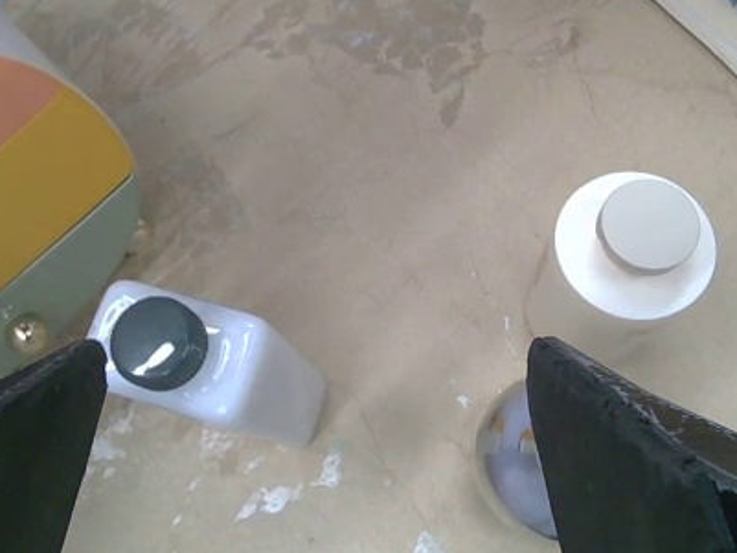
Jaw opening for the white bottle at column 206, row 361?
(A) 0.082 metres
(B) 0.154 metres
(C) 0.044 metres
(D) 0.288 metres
(C) 0.044 metres
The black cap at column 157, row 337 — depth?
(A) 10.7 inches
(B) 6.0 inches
(A) 10.7 inches
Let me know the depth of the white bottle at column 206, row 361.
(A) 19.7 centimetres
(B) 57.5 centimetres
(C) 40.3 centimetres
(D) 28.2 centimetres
(D) 28.2 centimetres
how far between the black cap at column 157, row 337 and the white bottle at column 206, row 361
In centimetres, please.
2.3 centimetres
